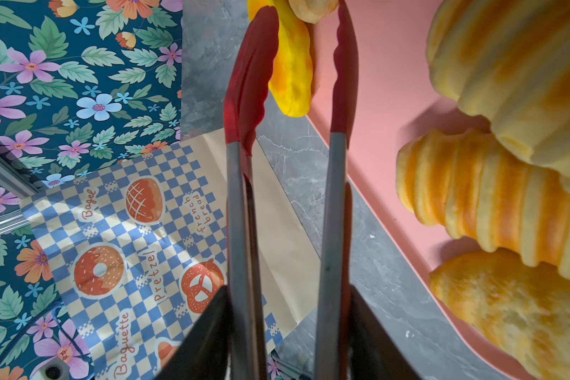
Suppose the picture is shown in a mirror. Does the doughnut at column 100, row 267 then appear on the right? Yes.
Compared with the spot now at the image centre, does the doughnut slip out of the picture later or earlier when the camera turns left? Later.
